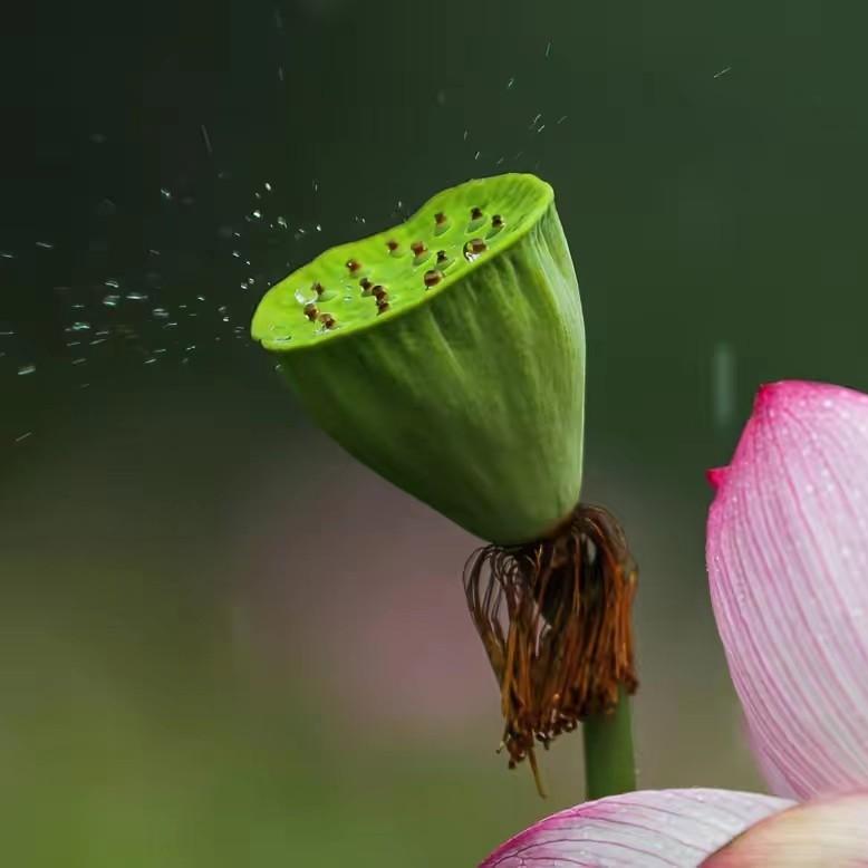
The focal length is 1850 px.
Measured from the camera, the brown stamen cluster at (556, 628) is 0.426 meters away.
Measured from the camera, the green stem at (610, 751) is 0.395 meters away.
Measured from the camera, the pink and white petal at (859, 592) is 0.314 meters away.
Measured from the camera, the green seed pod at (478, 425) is 0.375 meters away.
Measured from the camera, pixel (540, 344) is 0.377 meters away.
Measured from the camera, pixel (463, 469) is 0.379 meters away.
